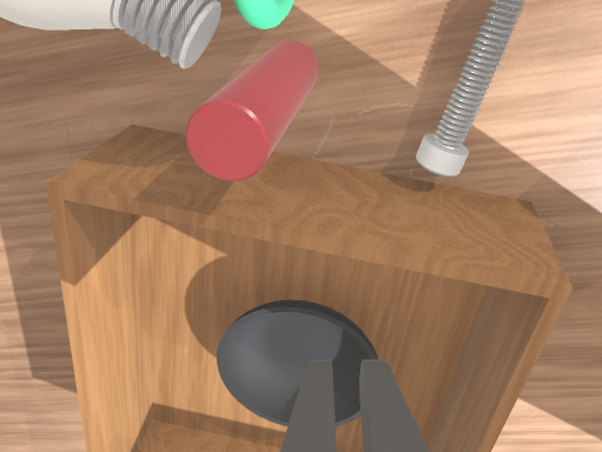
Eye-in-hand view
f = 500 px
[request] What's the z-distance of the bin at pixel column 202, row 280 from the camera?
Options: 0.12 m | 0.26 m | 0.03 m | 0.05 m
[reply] 0.26 m
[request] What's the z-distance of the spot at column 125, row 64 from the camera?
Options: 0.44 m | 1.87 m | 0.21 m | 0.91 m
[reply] 0.21 m
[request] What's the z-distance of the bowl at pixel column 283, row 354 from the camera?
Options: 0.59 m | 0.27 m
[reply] 0.27 m
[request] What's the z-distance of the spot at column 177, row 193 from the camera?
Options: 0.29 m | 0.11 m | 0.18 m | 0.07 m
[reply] 0.18 m
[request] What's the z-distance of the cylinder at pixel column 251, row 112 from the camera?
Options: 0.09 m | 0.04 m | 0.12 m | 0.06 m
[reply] 0.12 m
